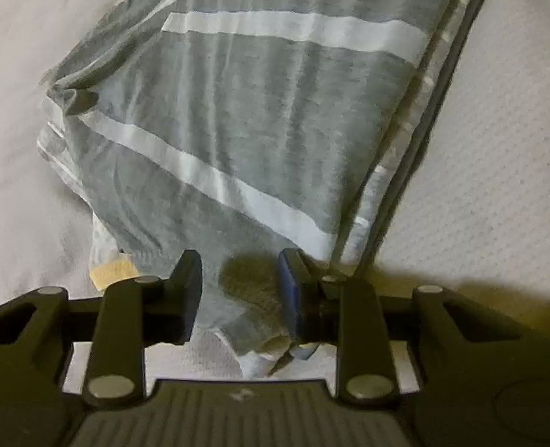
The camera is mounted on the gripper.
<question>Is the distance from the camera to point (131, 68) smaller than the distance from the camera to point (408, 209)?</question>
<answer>No.</answer>
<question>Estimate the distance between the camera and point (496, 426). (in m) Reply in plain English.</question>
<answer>By my estimate, point (496, 426) is 0.05 m from the camera.</answer>
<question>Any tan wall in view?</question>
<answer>No.</answer>
